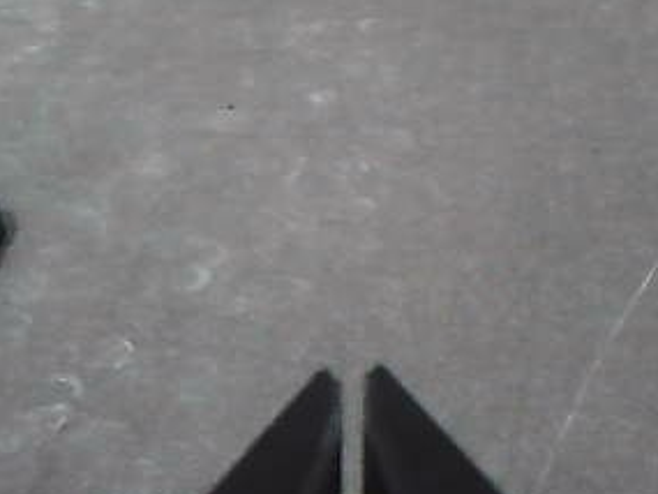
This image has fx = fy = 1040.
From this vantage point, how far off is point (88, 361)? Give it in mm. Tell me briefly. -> Maybe 327 mm.
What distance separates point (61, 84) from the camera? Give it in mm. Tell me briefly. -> That's 481 mm.
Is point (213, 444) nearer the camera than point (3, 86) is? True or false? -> true
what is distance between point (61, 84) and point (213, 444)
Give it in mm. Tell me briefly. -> Just about 244 mm.
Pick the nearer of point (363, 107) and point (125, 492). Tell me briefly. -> The nearer one is point (125, 492).
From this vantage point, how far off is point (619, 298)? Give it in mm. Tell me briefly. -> 344 mm, roughly.
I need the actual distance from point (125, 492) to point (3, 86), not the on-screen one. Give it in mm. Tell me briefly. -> It's about 262 mm.
